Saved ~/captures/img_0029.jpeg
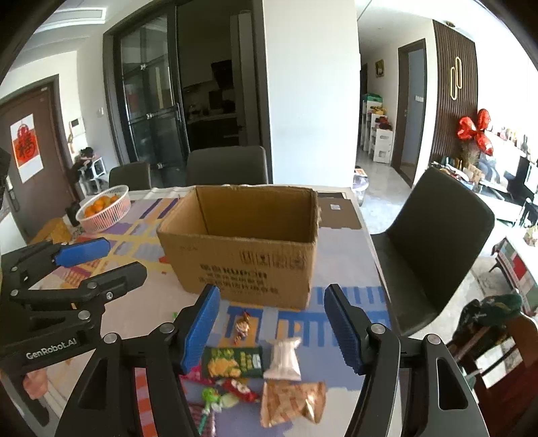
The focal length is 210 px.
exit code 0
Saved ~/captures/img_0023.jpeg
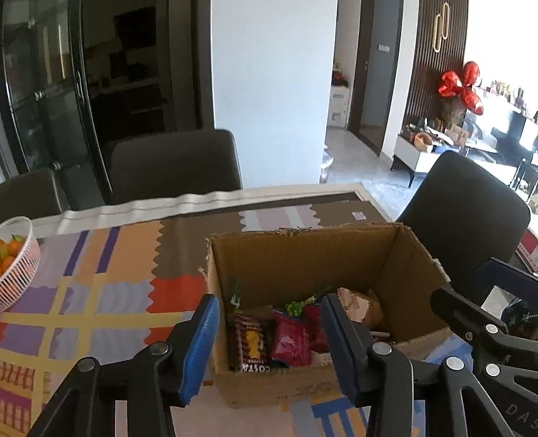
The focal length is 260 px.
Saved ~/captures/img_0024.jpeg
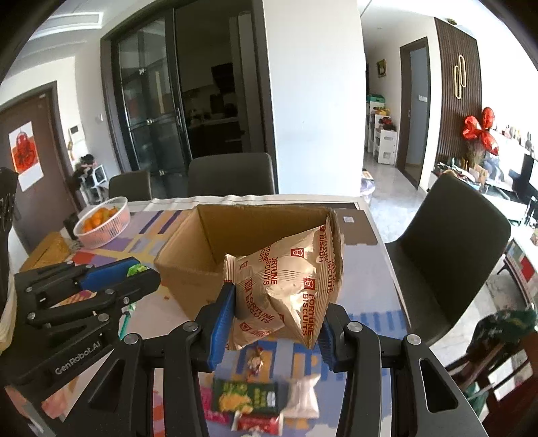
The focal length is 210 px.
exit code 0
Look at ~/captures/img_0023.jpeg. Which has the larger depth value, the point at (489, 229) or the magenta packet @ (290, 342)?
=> The point at (489, 229).
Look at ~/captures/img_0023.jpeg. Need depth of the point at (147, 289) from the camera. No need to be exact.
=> 38 centimeters.
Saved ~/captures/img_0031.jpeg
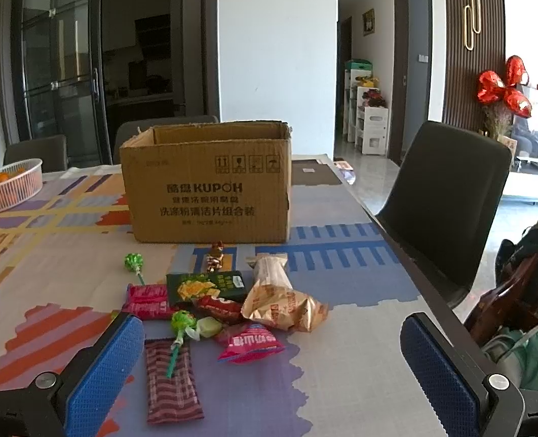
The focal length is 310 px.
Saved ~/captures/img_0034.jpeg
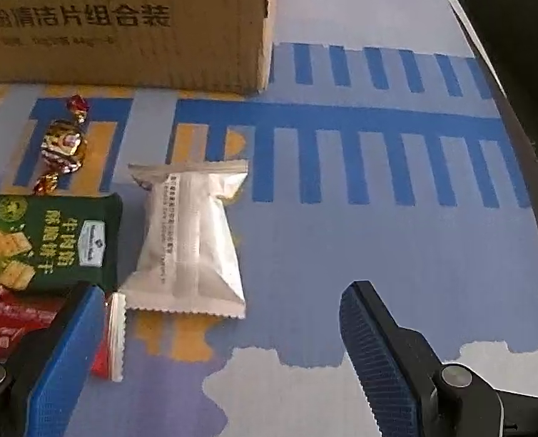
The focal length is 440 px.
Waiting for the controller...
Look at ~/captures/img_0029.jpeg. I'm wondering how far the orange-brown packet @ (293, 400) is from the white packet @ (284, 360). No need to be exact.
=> 6 centimeters.
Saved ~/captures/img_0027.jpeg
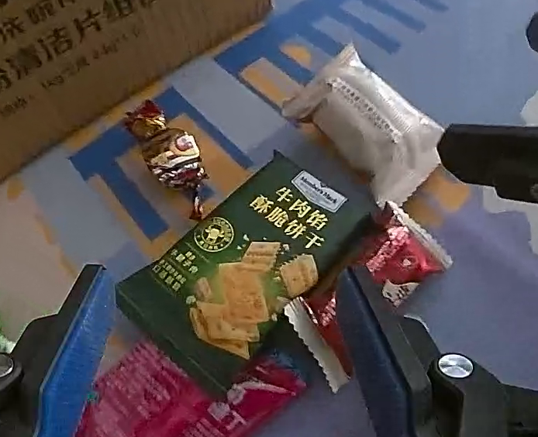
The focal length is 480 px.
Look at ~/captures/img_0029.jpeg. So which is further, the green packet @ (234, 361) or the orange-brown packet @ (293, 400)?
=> The green packet.
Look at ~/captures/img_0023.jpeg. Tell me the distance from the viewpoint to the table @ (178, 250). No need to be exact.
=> 45 centimeters.
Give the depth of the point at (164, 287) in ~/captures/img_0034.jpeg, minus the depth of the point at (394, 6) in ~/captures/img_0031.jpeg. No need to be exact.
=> -266 centimeters.
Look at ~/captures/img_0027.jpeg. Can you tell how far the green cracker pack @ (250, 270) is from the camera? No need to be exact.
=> 16 centimeters.
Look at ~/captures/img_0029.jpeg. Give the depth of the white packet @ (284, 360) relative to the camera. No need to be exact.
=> 24 centimeters.
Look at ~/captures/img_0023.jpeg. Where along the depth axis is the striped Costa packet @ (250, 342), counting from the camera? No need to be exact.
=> 28 centimeters.
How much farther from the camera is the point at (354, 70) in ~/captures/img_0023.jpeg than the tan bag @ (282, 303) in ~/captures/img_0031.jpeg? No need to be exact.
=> 259 centimeters.
